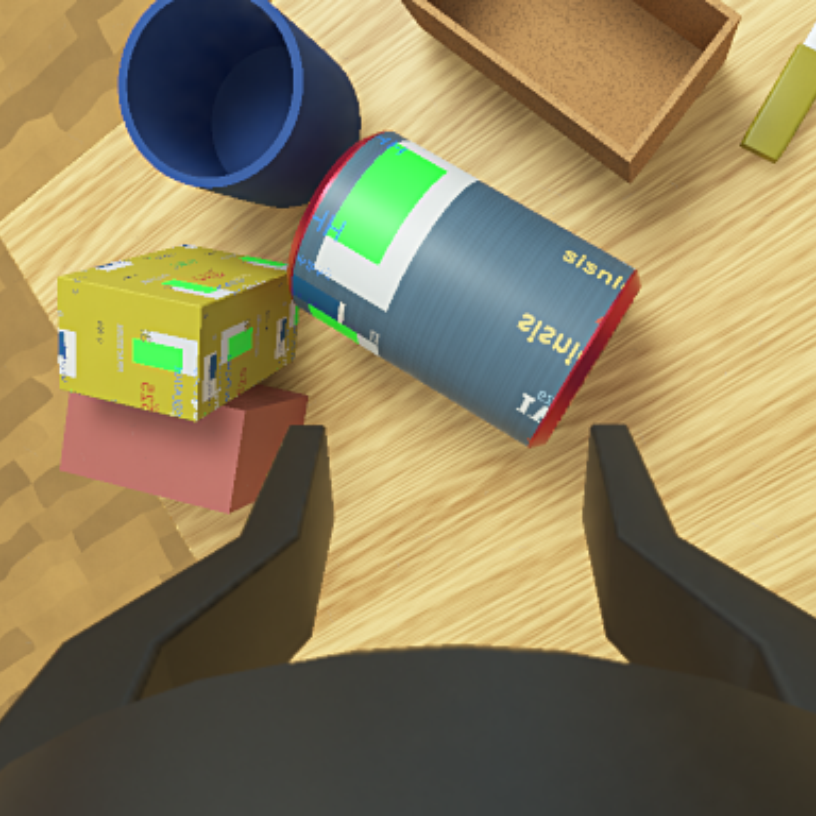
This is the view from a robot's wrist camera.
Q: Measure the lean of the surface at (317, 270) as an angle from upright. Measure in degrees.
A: 62
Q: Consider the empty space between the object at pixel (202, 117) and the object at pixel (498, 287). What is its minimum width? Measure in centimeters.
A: 2
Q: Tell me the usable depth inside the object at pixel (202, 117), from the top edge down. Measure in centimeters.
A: 6
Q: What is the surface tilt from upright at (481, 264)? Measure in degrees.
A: 70
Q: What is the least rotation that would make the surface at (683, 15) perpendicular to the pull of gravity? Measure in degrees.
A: 90
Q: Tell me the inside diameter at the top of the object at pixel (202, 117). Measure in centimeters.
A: 6
